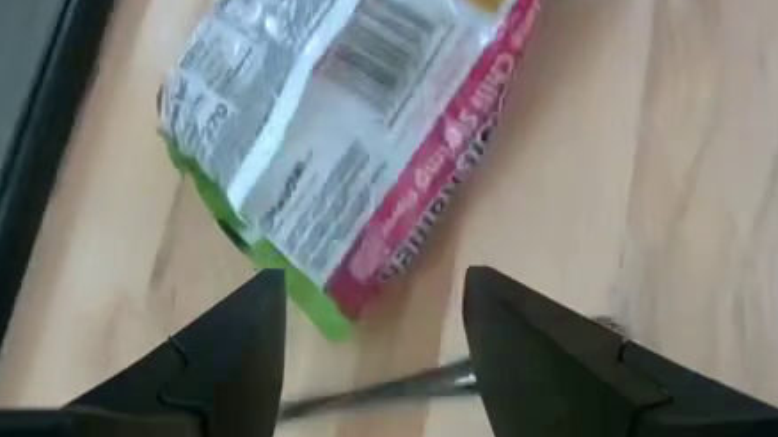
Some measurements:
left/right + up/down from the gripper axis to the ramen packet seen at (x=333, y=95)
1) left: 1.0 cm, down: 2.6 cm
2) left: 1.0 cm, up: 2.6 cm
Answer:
2
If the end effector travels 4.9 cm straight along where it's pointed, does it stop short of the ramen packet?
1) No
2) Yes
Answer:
2
